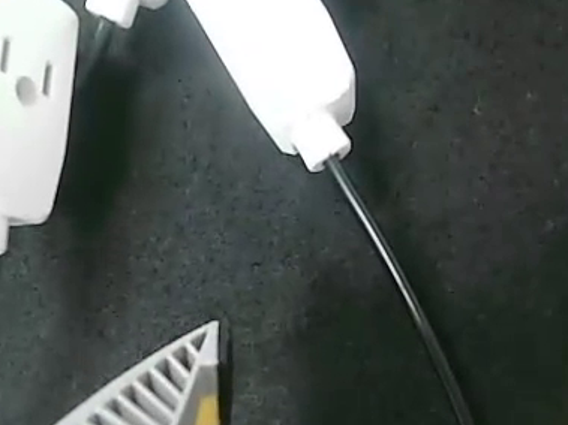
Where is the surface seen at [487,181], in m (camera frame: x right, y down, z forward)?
(0.042, -0.006, 0.144)

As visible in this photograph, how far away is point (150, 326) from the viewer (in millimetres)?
150

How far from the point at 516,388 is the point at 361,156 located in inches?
2.24

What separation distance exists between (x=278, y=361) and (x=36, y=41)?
3.25 inches

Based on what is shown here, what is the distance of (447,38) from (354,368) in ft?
0.24

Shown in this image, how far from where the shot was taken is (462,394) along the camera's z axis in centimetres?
13.9

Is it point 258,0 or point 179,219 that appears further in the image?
point 179,219

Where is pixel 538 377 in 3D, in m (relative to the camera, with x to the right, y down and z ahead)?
(0.051, 0.033, 0.137)

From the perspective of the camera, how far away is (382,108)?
0.15 meters

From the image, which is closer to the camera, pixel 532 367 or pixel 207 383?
pixel 207 383

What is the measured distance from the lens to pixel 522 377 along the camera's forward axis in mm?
138

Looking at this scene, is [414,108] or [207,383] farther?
[414,108]

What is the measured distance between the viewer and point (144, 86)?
158 mm

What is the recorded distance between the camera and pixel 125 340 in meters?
0.15

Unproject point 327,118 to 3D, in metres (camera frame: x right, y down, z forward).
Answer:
(0.008, -0.018, 0.132)

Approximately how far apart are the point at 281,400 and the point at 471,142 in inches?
2.66

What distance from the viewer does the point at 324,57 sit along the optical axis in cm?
12.9

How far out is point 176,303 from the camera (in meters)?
0.15

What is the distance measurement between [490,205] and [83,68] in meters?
0.10

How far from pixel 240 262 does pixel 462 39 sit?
0.07 meters

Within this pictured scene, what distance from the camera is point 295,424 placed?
0.468 feet
